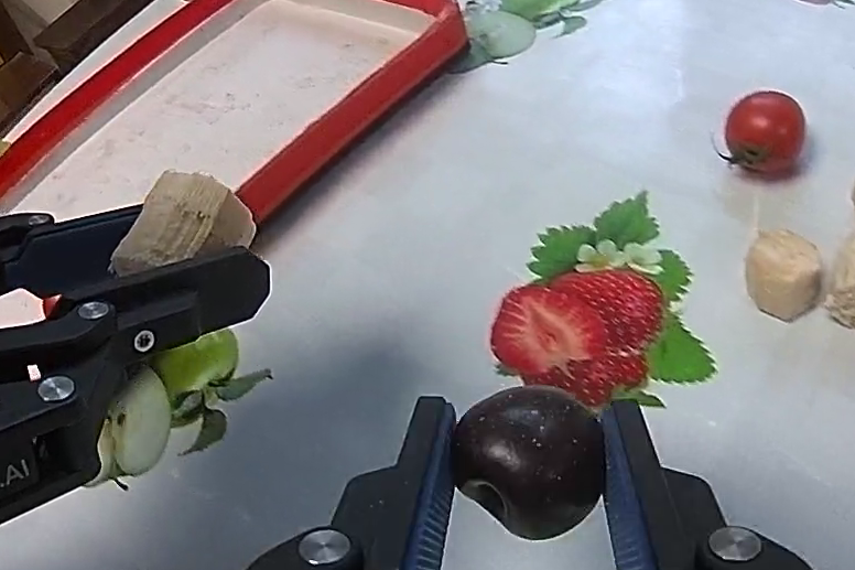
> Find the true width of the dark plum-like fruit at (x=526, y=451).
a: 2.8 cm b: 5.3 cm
a
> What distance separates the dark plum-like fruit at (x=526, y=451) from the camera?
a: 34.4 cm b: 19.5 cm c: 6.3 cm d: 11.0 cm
d
